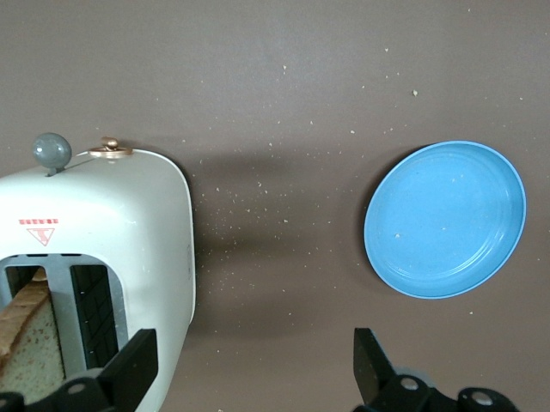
Question: Where would you grab the toaster near (129, 223), its right or left side, to pull it in toward the middle of the image?
Answer: Right.

Question: If only the left half of the picture were blacked out, would the toaster near (129, 223) be mostly blacked out too?
Answer: Yes.

Question: Suppose the arm on whichever side of the frame is closer handles the blue plate near (444, 219). Is that the right-side arm?
Answer: Yes.

